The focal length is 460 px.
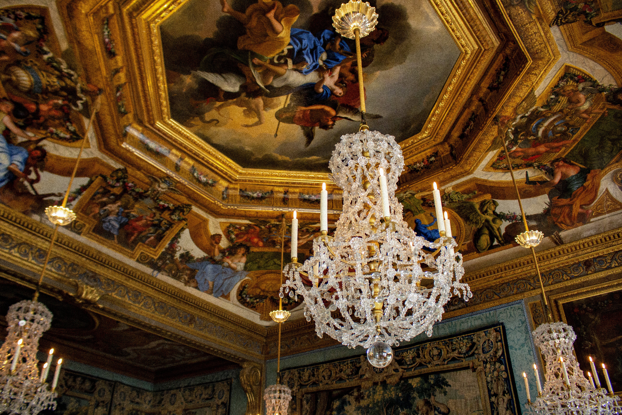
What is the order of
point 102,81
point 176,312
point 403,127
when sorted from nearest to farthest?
point 102,81 < point 403,127 < point 176,312

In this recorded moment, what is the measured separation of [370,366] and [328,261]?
5.09m

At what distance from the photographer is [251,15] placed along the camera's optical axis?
5391mm

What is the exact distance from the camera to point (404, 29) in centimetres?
563

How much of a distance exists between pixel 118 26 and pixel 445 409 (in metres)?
7.21

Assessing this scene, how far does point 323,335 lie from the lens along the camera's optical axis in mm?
9648

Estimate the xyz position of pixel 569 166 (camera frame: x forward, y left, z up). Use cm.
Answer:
(678, -384, 61)

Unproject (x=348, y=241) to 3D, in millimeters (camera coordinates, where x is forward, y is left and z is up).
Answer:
(4164, -346, -307)

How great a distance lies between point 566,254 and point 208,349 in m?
6.73

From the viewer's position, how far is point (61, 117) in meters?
6.19

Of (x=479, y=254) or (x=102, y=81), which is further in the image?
(x=479, y=254)

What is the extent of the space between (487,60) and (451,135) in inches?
56.4

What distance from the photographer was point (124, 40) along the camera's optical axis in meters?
5.51

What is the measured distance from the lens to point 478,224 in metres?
7.94

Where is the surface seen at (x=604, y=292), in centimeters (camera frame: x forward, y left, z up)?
(664, -427, -124)

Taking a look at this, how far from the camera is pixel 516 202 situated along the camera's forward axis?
7.46m

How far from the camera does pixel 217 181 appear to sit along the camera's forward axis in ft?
26.1

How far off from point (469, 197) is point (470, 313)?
2.00 meters

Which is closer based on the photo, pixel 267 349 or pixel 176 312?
pixel 176 312

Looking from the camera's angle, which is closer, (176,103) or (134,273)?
(176,103)

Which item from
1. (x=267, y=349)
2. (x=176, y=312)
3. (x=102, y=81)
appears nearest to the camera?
(x=102, y=81)

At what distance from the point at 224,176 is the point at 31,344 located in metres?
3.75

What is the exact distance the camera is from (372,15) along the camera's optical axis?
5.06 m
